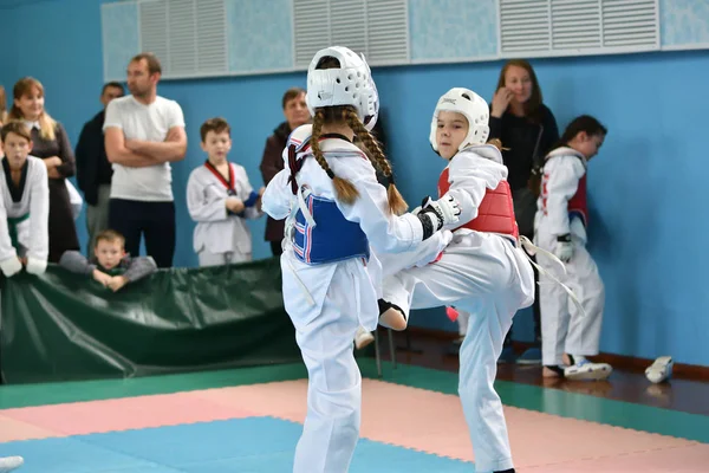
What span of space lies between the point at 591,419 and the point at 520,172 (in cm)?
279

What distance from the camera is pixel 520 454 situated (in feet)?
26.6

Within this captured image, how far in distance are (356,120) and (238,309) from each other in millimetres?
6086

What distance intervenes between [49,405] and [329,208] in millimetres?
4726

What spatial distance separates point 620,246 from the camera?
11.6 m

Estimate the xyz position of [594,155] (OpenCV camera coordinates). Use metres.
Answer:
(1.61, -0.54, 11.53)

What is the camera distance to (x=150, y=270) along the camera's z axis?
1147 centimetres

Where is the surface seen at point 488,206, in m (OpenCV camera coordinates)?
(0.55, -0.12, 7.05)

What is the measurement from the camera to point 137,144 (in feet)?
38.7

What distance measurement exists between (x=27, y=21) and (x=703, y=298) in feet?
34.2

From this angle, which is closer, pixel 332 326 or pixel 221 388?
pixel 332 326

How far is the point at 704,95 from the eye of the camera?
35.1 feet

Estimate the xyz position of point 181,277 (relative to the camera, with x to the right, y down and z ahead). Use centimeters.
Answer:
(-117, 28, 1169)

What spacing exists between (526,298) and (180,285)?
499cm

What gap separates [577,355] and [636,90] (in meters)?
1.79

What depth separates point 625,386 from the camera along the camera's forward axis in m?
10.6

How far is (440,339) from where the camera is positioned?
13.4 meters

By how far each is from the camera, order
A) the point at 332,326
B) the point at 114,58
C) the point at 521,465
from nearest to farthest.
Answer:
the point at 332,326, the point at 521,465, the point at 114,58

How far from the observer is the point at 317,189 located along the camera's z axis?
5.97 metres

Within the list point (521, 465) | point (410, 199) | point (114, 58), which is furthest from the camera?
point (114, 58)

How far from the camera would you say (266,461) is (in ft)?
26.6

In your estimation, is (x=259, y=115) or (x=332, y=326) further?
(x=259, y=115)
